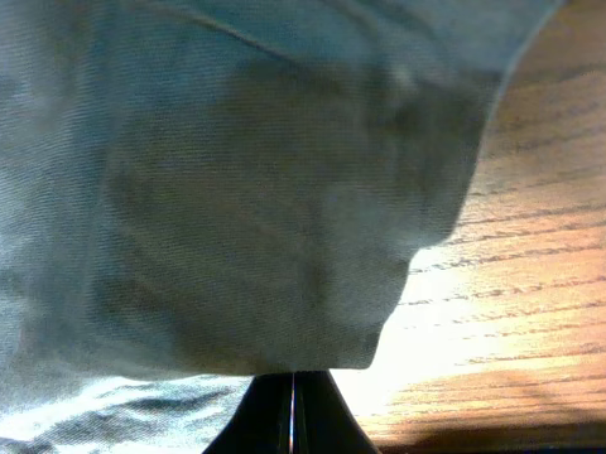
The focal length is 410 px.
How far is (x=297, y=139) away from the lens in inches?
2.61

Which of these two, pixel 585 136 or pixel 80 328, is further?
pixel 80 328

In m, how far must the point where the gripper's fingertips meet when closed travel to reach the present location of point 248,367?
0.010

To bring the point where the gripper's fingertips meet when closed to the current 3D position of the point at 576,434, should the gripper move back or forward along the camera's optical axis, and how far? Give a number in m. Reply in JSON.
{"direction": "forward", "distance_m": 0.021}

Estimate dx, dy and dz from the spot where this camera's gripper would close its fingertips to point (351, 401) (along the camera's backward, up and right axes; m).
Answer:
(-0.015, -0.012, 0.016)

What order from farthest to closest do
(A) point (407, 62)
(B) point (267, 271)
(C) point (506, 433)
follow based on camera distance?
1. (C) point (506, 433)
2. (B) point (267, 271)
3. (A) point (407, 62)

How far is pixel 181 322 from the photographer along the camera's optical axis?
0.286ft

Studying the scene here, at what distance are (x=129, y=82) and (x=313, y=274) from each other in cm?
4.6

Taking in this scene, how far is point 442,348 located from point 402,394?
0.020 m

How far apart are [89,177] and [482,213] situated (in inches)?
2.74

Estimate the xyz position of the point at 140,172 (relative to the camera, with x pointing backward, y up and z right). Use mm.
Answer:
(-69, 9, -28)

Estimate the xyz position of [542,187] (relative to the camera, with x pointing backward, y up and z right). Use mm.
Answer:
(-70, 7, 40)

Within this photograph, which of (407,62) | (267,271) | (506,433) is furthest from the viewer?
(506,433)

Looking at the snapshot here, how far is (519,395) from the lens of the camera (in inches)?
4.16

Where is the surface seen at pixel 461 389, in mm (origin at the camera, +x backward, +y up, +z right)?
(-105, -41, 40)

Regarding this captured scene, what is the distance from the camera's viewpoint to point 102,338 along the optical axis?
8.9cm

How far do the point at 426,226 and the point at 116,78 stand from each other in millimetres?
57

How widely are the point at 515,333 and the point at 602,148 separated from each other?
4.5 centimetres

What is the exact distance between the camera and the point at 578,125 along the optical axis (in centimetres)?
6.3

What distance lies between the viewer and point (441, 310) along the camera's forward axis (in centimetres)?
8.8

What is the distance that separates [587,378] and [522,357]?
0.020 metres

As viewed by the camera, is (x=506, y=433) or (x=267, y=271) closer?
(x=267, y=271)

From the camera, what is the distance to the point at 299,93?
0.063 metres

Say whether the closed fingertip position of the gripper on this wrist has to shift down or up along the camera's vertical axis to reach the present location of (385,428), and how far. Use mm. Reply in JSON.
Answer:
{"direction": "down", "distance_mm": 23}

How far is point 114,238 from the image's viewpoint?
76mm

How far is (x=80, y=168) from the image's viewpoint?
0.069m

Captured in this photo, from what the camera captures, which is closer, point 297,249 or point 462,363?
point 297,249
